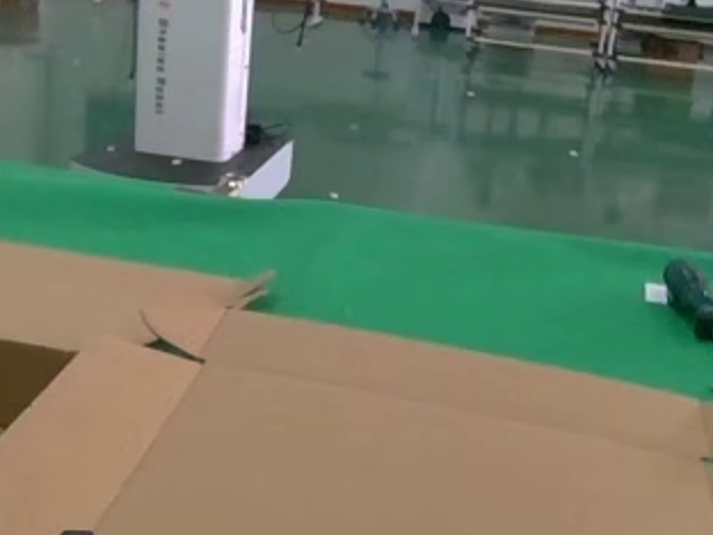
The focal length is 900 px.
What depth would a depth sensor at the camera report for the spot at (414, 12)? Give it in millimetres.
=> About 6365 millimetres
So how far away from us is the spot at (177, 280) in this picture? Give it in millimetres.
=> About 649 millimetres
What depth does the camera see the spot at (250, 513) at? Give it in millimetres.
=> About 371 millimetres
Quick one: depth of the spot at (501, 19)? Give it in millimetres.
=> About 6003 millimetres
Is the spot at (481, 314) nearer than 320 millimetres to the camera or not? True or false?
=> False
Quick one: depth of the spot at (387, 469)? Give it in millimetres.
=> About 415 millimetres
